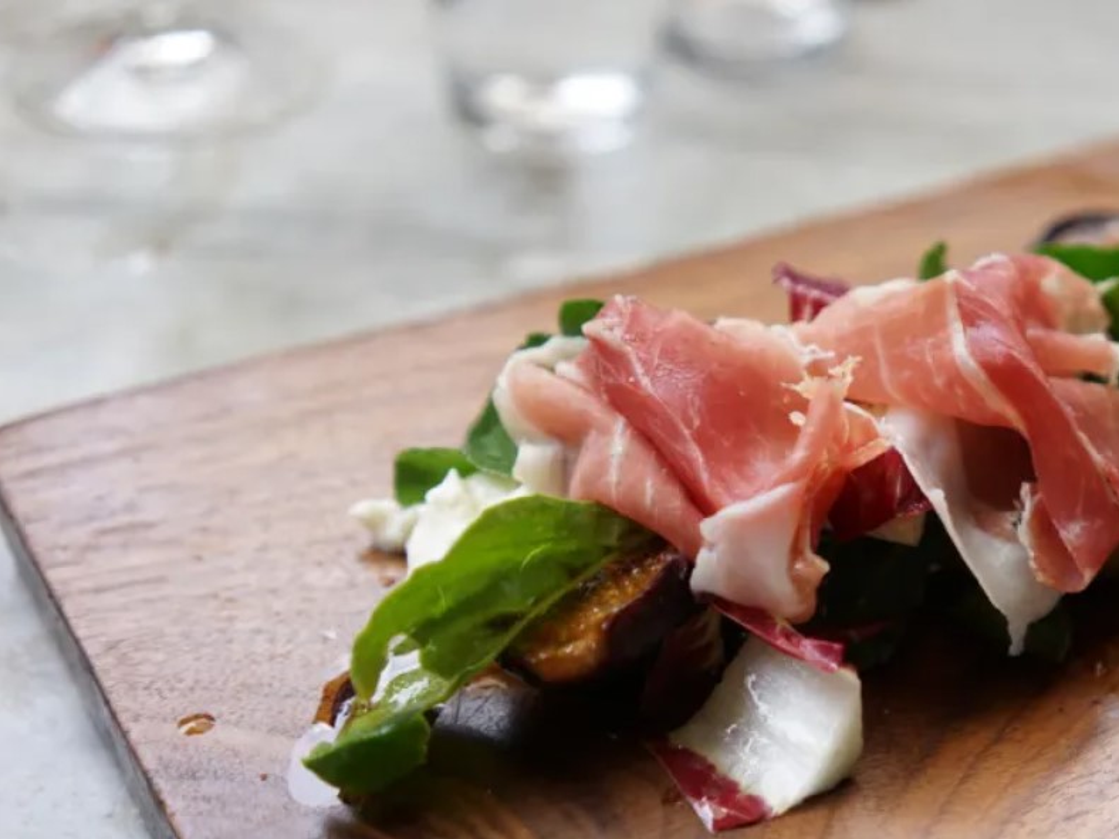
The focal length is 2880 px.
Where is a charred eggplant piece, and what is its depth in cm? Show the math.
Location: (607, 619)
Edge pixels: (521, 670), (686, 571)
Apparent size = sqrt((686 - 521)^2 + (670 - 571)^2) = 192 px
Physical size: about 4.1 cm
Depth = focal length * physical size / apparent size = 2880 * 4.1 / 192 = 61.5 cm
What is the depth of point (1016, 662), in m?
0.65
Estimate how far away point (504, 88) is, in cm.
92.6
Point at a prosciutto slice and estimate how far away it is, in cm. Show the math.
Location: (706, 443)
Edge pixels: (516, 364), (821, 518)
Apparent size = sqrt((821 - 516)^2 + (518 - 364)^2) = 342 px
Physical size: about 7.5 cm
Depth = focal length * physical size / apparent size = 2880 * 7.5 / 342 = 63.2 cm
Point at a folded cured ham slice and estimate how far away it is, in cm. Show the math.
Location: (1014, 389)
Edge pixels: (916, 284), (1104, 561)
Apparent size = sqrt((1104 - 916)^2 + (561 - 284)^2) = 335 px
Physical size: about 7.5 cm
Depth = focal length * physical size / apparent size = 2880 * 7.5 / 335 = 64.5 cm
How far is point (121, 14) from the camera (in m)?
0.93
